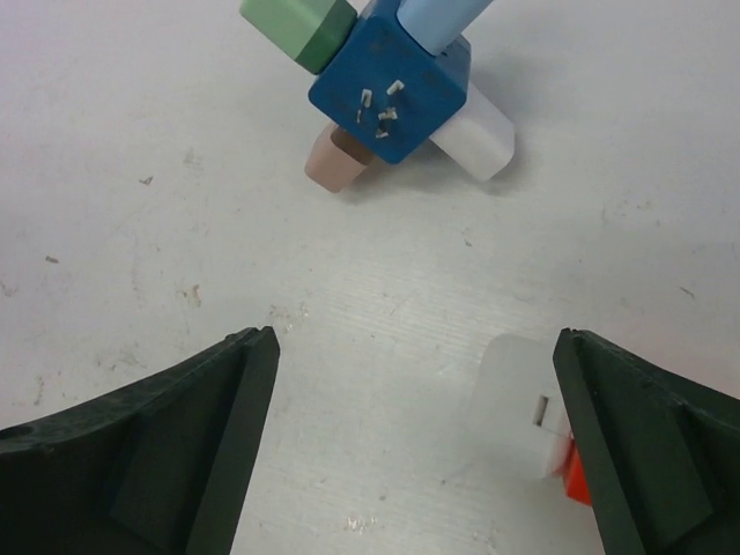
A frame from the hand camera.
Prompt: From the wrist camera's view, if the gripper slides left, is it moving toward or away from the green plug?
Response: toward

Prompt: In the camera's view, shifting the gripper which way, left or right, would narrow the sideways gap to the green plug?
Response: left

